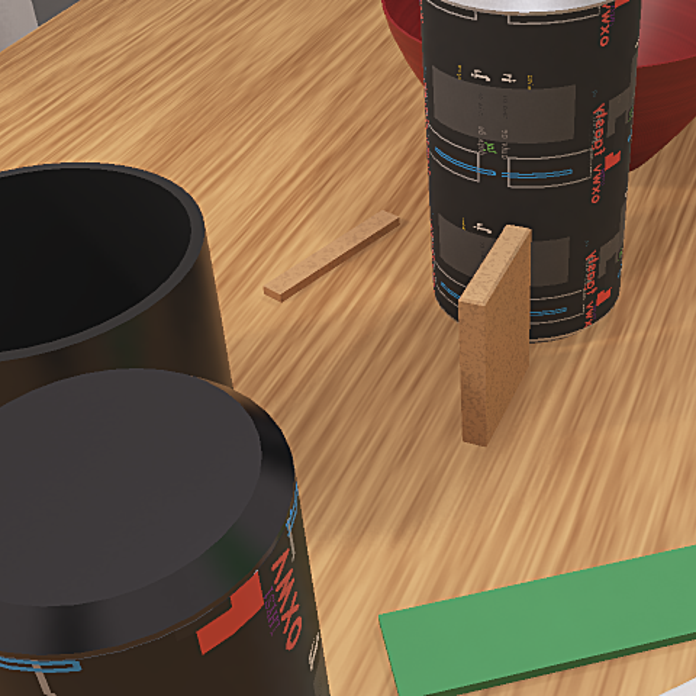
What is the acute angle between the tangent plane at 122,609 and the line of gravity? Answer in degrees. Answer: Approx. 45°
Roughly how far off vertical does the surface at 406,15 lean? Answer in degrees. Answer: Approx. 24°
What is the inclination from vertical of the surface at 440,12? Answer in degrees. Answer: Approx. 0°
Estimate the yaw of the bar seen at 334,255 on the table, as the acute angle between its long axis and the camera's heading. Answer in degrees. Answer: Approx. 47°
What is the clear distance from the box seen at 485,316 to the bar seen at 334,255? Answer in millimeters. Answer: Approx. 86 mm
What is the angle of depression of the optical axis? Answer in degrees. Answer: Approx. 38°
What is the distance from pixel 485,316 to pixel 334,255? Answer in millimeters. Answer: Approx. 125 mm
